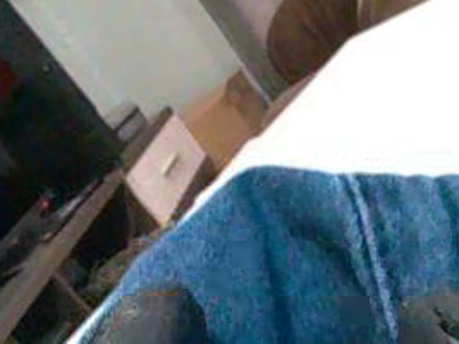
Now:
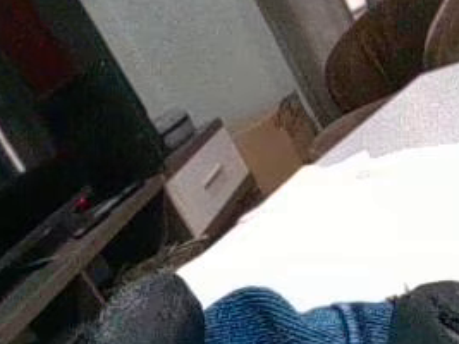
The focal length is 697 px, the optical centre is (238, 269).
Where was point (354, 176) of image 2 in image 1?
[296, 144]
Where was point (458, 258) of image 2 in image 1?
hidden
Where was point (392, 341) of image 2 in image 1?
on the gripper
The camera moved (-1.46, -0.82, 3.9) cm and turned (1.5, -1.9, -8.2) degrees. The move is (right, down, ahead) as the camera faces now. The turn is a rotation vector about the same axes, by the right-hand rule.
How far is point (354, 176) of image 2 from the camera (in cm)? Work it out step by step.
In image 1: (296, 144)
Lens distortion: small
Without the rotation = (296, 144) rotated by (-1.5, 1.9, 8.2) degrees = (335, 173)
Shift in x = 335 − 354 = -19 px
Pixels from centre = 335 − 238 = 97 px
Depth = (focal length × move right − pixels from centre × move ahead) ÷ shift = (697 × (-1.46) − 97 × 3.9) ÷ (-19) = (-1017.62 − 378.3) ÷ (-19) = -1395.92 ÷ (-19) = 73.5 cm
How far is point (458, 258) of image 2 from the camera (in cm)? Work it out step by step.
In image 1: hidden, so can't triangulate
Depth ≈ 47.6 cm
